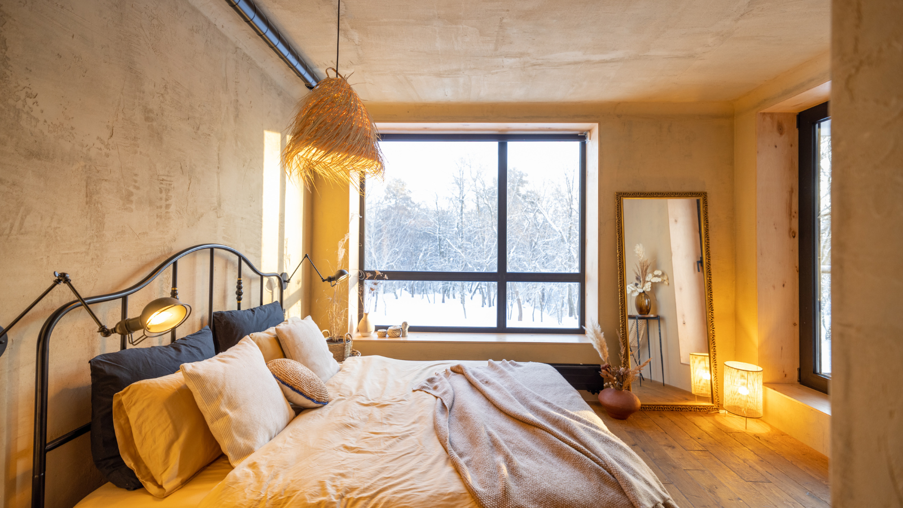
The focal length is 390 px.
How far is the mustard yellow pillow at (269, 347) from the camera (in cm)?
220.5
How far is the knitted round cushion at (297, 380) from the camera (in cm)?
195.0
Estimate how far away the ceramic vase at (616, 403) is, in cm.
313.3
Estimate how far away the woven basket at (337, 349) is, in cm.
323.6
